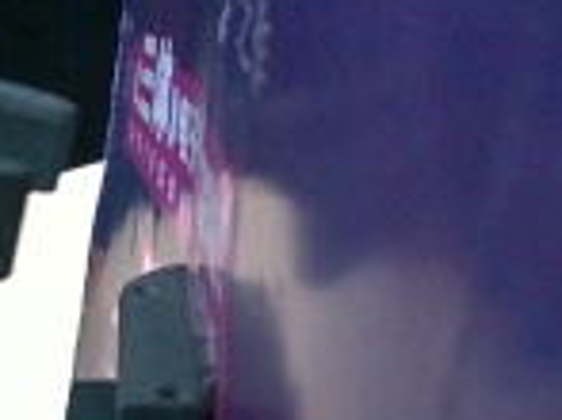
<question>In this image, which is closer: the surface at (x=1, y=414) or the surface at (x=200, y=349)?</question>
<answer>the surface at (x=200, y=349)</answer>
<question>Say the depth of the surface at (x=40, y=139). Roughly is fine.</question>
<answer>~20 cm</answer>
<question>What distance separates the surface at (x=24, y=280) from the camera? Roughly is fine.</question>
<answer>~47 cm</answer>
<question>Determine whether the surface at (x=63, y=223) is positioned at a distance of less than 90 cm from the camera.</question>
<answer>yes</answer>
